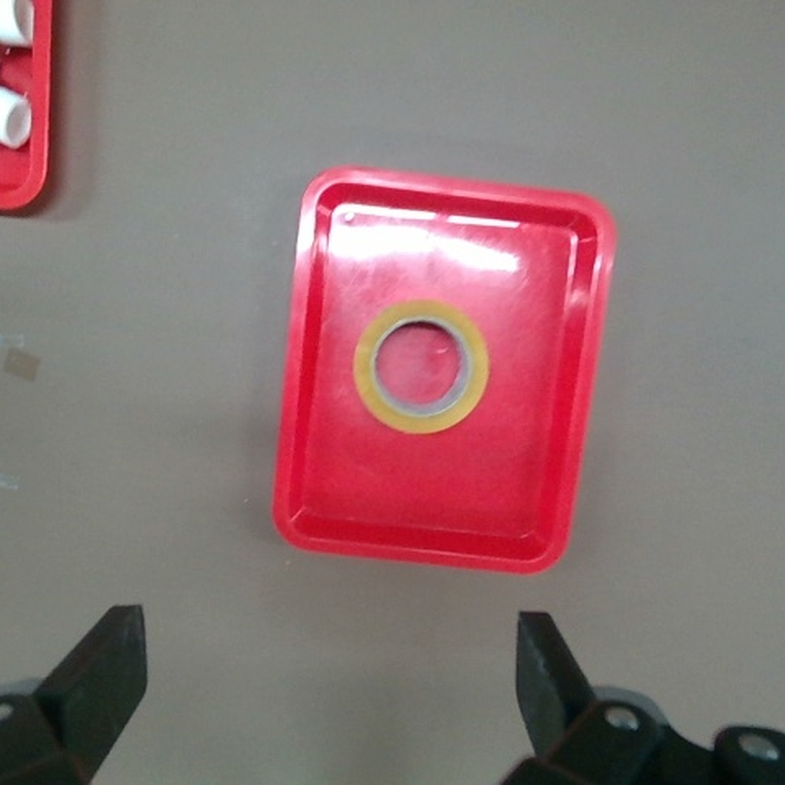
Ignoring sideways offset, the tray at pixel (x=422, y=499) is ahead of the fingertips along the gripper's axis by 0.410 meters.
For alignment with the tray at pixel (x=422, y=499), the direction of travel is right.
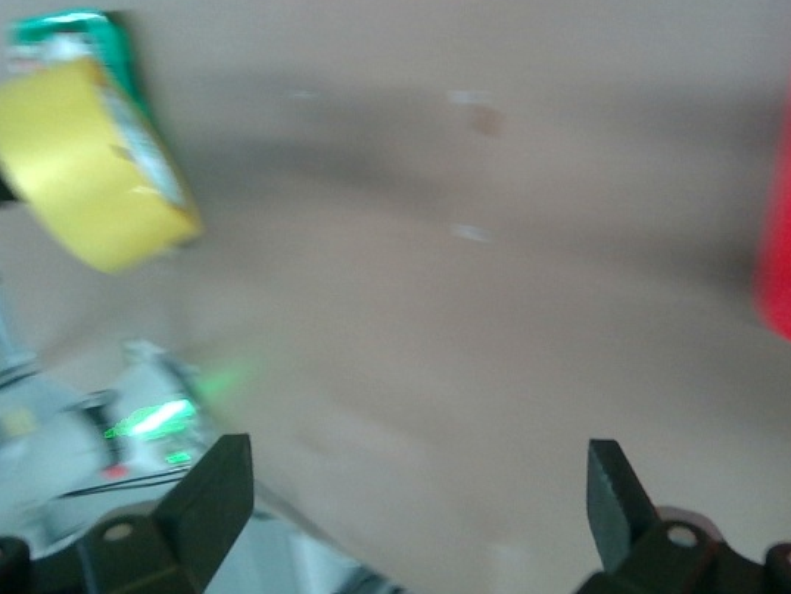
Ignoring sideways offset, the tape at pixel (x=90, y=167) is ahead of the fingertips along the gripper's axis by 0.133 meters.
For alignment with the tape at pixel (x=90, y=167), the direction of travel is left.
